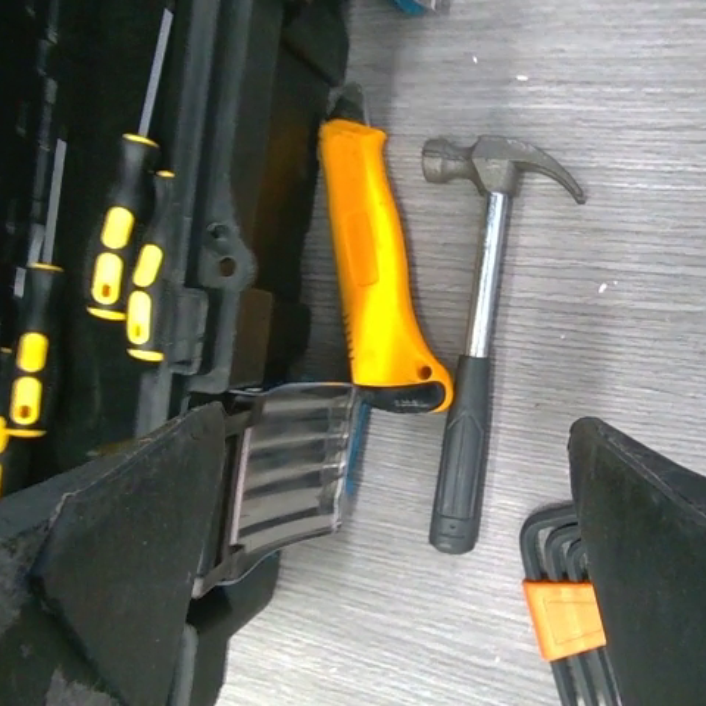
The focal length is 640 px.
How far from the tips of my gripper is the hammer at (486,294)?
[A] 2.6 inches
[B] 4.6 inches
[B]
